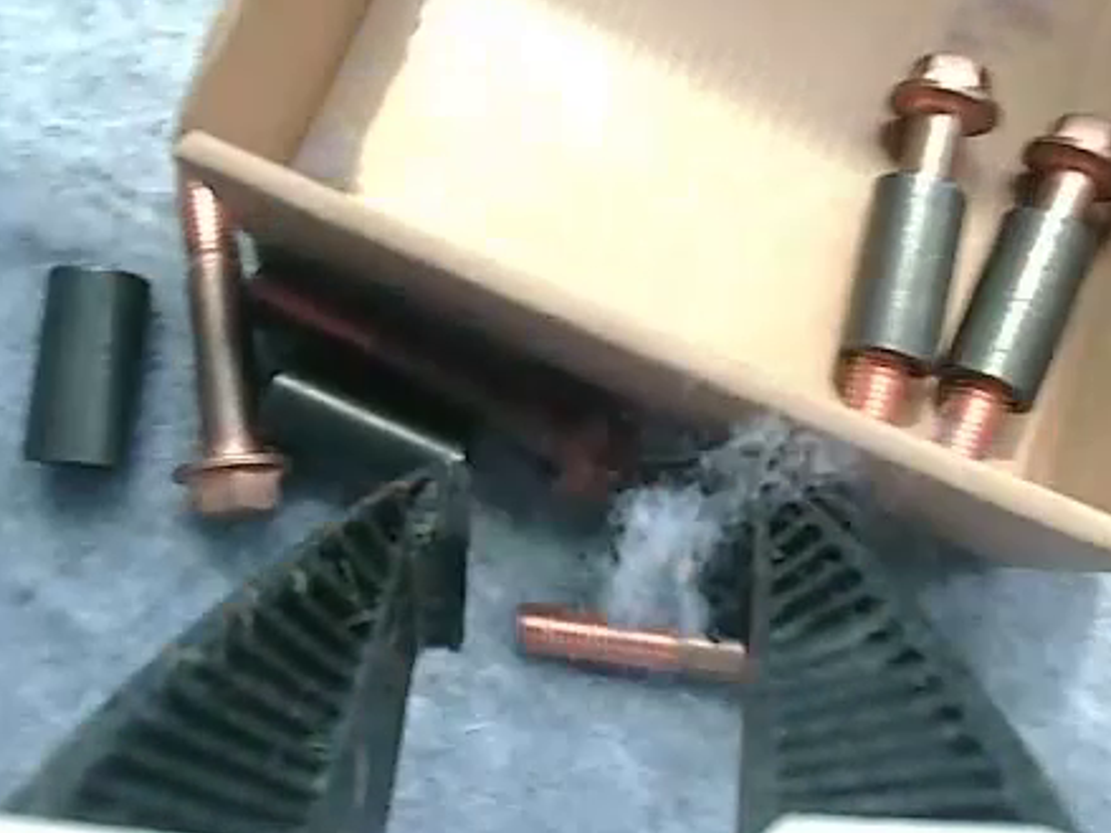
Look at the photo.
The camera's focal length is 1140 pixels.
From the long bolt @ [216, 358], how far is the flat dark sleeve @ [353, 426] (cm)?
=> 2.8 centimetres
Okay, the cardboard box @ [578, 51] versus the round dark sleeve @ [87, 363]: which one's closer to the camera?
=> The round dark sleeve
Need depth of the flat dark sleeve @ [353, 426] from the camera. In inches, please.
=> 7.6 inches
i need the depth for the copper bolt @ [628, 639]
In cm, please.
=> 19.5 centimetres
